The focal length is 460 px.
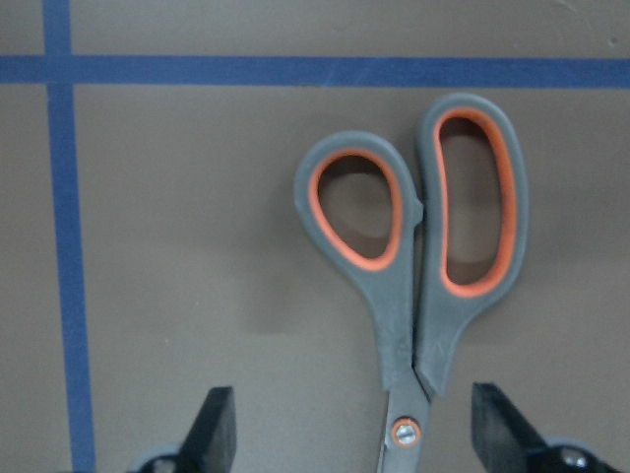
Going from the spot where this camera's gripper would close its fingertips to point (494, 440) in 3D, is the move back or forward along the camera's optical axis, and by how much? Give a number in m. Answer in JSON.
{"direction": "back", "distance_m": 0.030}

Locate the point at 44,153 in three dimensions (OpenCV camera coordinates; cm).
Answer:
(-10.0, -3.1, 16.8)

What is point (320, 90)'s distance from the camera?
0.161 metres

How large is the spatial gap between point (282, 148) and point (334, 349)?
7.7cm

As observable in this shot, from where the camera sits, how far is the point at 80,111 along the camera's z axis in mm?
166

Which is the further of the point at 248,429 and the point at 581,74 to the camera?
the point at 248,429

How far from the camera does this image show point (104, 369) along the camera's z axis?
17.9cm

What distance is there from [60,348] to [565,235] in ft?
0.641

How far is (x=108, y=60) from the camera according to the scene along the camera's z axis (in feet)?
0.533

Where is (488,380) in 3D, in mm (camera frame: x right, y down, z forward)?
(65, 54, 173)

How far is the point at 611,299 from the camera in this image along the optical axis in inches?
6.55

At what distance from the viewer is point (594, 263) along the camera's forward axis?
165mm

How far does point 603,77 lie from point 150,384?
0.200m

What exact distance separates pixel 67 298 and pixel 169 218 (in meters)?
0.052

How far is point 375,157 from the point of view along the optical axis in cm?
15.6

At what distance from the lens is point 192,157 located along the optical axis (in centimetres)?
16.6

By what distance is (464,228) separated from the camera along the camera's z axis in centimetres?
16.6

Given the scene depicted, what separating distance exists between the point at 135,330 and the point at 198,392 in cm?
3.4

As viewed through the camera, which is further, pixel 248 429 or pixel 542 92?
pixel 248 429

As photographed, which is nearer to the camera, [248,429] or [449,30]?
[449,30]

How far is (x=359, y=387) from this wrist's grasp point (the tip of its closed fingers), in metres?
0.015

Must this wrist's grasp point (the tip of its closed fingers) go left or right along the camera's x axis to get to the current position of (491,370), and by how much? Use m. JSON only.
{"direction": "right", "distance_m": 0.054}

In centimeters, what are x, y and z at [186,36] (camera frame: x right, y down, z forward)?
(-4.6, -7.1, 16.0)

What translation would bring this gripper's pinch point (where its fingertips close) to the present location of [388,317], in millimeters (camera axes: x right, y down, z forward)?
(13, -29, 2)

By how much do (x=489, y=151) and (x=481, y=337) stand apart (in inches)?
2.69
